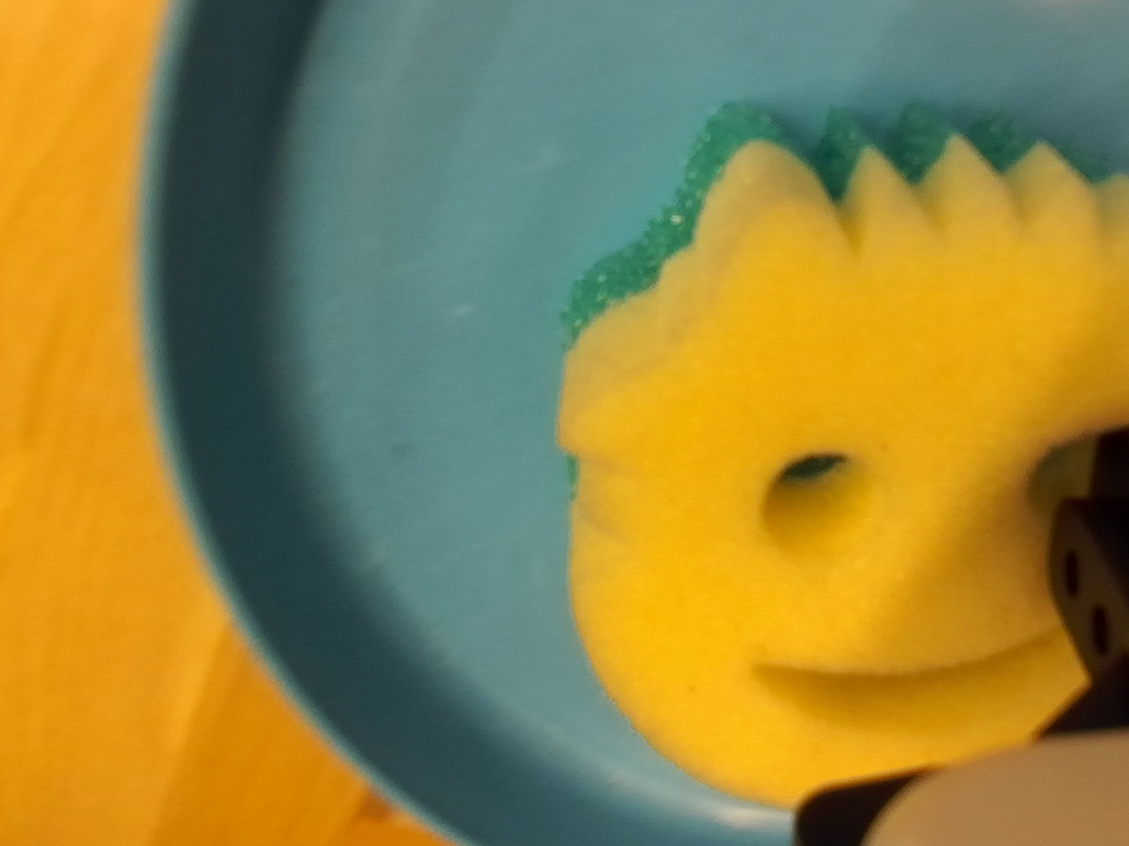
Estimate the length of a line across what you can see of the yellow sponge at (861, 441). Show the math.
Actual span ~ 9.6 cm
Opposite edges: (656, 747), (1056, 153)
Span in the image = sqrt((1056 - 656)**2 + (747 - 153)**2) = 716 px
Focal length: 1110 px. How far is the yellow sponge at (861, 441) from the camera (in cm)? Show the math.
Distance from the camera = focal length * actual span / span in the image = 1110 * 9.6 / 716 = 14.9 cm
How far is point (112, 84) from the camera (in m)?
0.144
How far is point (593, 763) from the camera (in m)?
0.215
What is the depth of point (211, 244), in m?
0.141
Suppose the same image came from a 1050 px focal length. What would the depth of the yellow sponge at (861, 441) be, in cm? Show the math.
Distance from the camera = focal length * actual span / span in the image = 1050 * 9.6 / 716 = 14.1 cm
